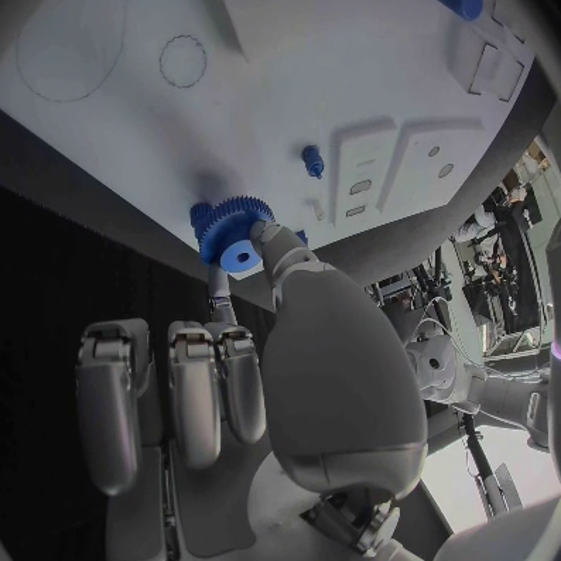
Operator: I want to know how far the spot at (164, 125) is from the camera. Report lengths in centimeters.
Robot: 8 cm
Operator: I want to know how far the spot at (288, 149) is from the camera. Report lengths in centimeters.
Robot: 13 cm
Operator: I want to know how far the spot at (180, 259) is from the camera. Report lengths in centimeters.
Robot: 21 cm
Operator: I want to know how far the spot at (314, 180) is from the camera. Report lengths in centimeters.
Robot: 16 cm
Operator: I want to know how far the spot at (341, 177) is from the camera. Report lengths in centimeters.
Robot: 16 cm
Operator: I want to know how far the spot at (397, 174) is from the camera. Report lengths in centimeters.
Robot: 16 cm
